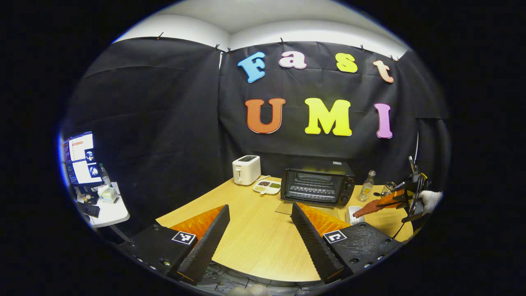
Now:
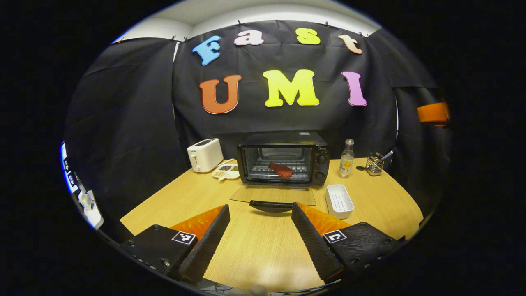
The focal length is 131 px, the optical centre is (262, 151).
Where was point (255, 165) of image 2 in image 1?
[292, 185]
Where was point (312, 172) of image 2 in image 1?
[339, 195]
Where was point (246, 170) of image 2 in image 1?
[287, 189]
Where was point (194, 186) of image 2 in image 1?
[236, 197]
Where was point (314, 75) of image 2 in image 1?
[350, 106]
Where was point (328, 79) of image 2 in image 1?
[362, 111]
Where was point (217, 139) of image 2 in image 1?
[258, 157]
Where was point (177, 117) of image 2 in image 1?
[220, 129]
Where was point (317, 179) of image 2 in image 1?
[342, 201]
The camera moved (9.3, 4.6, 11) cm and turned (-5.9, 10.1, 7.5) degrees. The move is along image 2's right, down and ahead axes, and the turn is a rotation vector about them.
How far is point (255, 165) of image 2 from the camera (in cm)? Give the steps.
Same point in image 1: (292, 185)
Lens distortion: too large to triangulate
Depth by eye ~ 60.9 cm
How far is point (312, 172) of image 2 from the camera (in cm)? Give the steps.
Same point in image 1: (339, 195)
Lens distortion: too large to triangulate
Depth by eye ~ 43.5 cm
